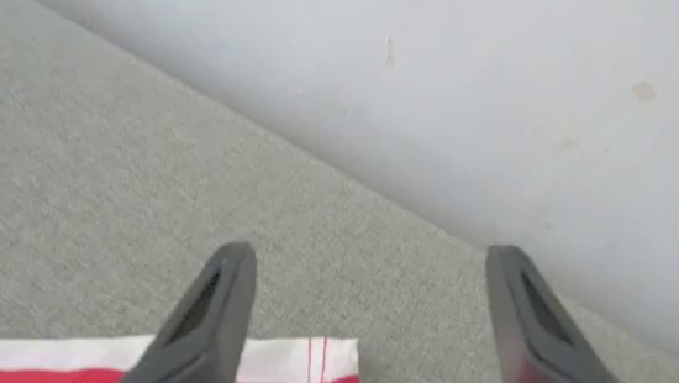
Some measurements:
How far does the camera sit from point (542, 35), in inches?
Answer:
~10 inches
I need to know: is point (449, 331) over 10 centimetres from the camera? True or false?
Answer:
True
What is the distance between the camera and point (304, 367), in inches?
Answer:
~9 inches
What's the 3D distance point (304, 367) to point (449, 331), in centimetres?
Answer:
~6 centimetres
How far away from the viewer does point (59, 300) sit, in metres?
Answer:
~0.23 metres
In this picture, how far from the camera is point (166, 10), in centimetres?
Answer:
~40 centimetres
